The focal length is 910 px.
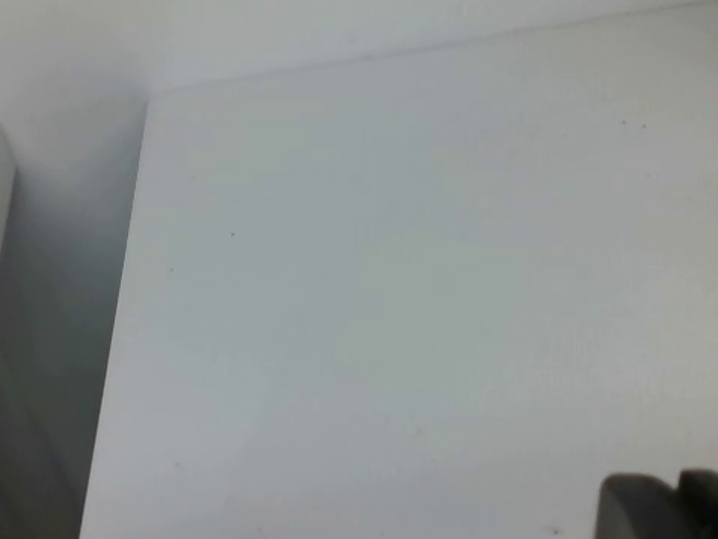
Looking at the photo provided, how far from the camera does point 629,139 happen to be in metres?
0.502

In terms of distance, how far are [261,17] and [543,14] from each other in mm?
183

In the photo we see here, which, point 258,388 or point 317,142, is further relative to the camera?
point 317,142

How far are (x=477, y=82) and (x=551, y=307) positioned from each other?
8.39 inches

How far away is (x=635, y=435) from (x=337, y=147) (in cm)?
26.0

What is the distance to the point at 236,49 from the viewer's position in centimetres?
59.8

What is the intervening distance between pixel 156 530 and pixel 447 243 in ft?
0.657

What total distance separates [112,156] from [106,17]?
0.099 meters

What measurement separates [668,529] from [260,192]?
0.428m

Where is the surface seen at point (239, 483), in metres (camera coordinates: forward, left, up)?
(0.344, 0.046, -0.082)

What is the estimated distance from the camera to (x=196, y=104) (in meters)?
0.597

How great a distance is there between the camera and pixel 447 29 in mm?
607

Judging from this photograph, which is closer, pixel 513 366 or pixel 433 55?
pixel 513 366

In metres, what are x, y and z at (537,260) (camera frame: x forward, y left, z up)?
(0.431, -0.083, 0.004)

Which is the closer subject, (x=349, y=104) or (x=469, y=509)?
(x=469, y=509)

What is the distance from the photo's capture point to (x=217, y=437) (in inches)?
14.34

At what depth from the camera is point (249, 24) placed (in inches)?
23.24

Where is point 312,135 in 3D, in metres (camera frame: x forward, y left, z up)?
(0.549, 0.028, 0.081)

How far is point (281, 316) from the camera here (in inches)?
16.54

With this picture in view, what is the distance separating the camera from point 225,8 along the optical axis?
58.2cm

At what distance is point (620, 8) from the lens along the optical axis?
613mm
